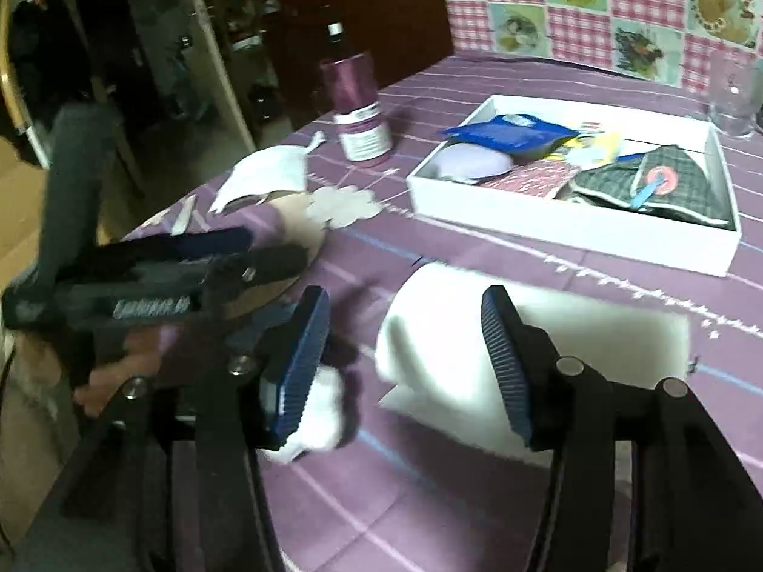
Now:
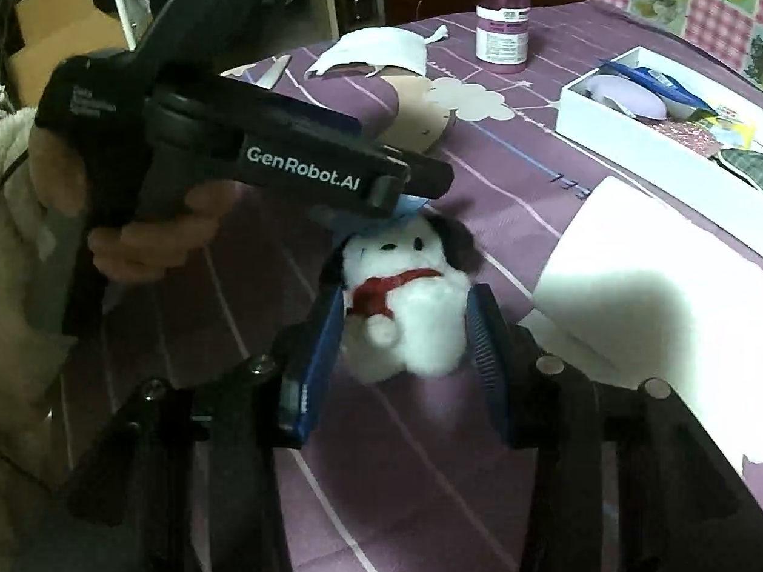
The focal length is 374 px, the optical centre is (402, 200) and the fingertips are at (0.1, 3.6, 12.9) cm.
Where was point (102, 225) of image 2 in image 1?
[78, 389]
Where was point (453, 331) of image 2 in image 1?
[333, 414]
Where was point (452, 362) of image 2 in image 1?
[338, 436]
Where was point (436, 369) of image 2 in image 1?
[326, 444]
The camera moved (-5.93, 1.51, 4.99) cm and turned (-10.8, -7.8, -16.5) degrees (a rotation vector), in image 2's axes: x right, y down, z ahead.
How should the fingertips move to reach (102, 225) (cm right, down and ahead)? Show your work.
Match in image 1: (78, 389)
Lens distortion: too large to triangulate
Depth by eye ~ 11.4 cm
Right of the camera ~ -12.1 cm
Down from the camera ~ 1.0 cm
Offset = (right, down, depth) - fingertips = (-12.1, 1.0, 11.4) - (0.1, 3.6, 12.9) = (-12.2, -2.6, -1.5) cm
Between the fingers? no
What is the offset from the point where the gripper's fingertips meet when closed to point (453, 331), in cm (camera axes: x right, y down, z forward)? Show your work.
Match in image 1: (333, 414)
Lens distortion: too large to triangulate
Depth by eye ~ 13.0 cm
Right of the camera ~ 1.9 cm
Down from the camera ~ 4.8 cm
Offset = (right, down, depth) - fingertips = (1.9, 4.8, 13.0) - (0.1, 3.6, 12.9) = (1.8, 1.2, 0.1) cm
Between the fingers? maybe
